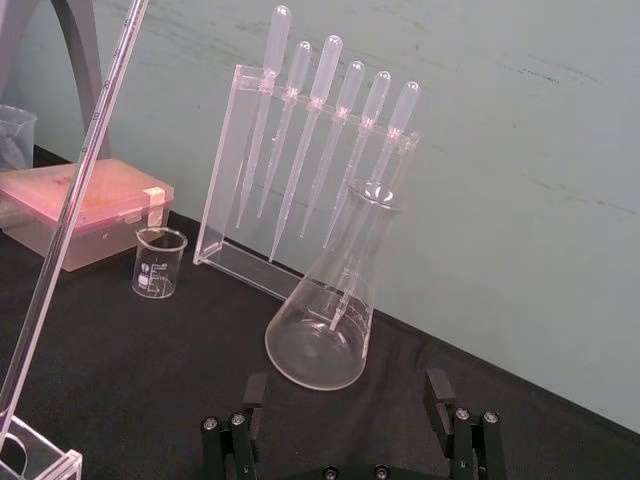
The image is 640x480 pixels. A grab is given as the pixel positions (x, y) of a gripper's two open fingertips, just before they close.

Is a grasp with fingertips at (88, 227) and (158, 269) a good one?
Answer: No

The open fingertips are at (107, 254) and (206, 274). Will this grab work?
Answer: Yes

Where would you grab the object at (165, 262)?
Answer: [[118, 262], [193, 271]]

